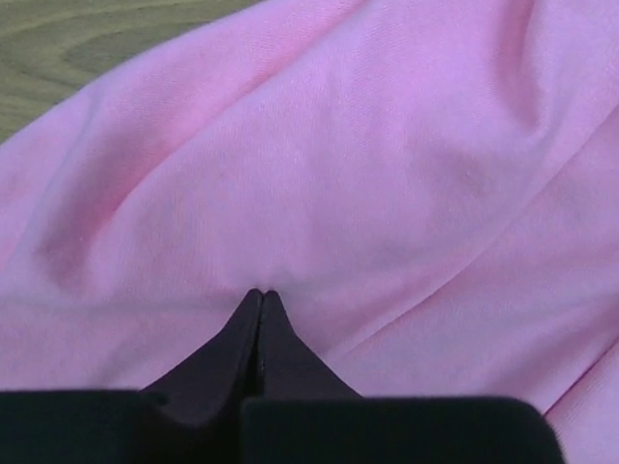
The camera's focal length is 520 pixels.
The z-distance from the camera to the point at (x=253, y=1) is 15.0 centimeters.
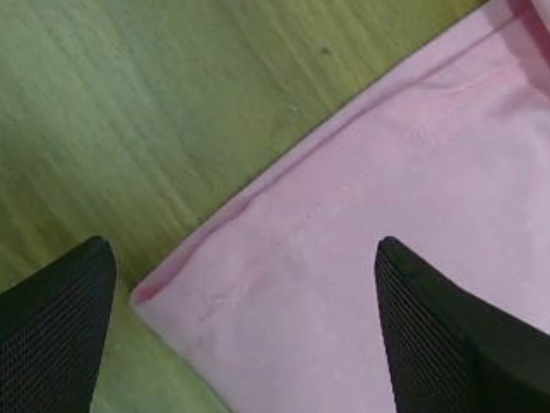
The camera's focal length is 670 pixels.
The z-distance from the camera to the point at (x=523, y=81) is 23.1 centimeters.
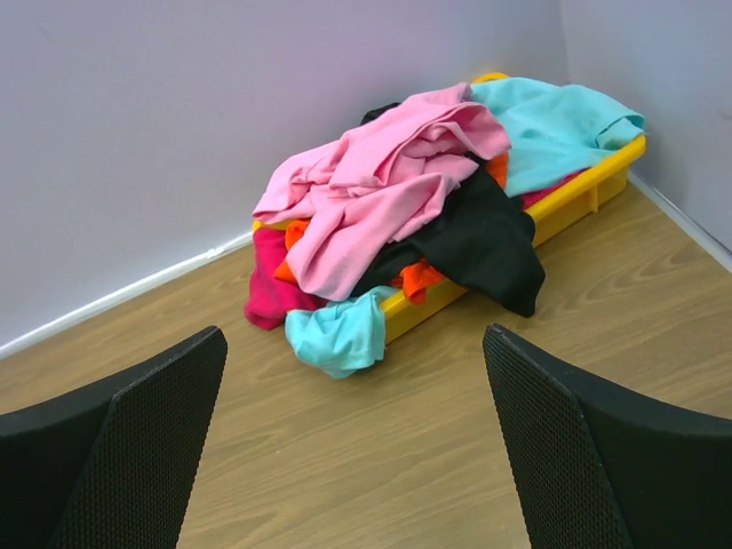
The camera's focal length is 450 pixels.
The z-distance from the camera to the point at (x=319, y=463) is 39.5 centimeters.
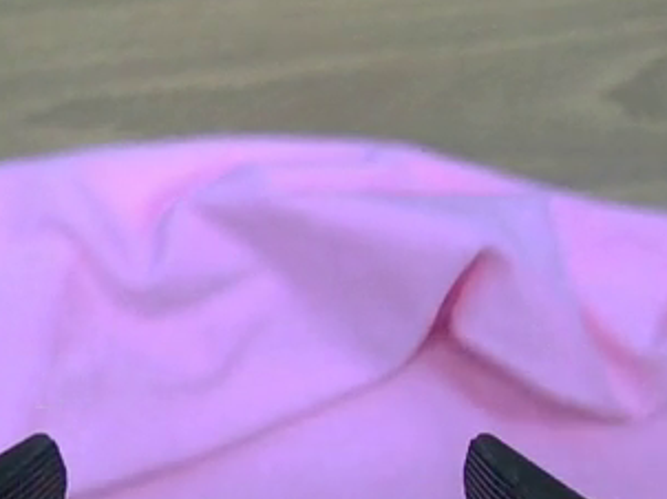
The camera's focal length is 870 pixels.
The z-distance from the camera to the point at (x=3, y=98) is 27.9 centimeters.
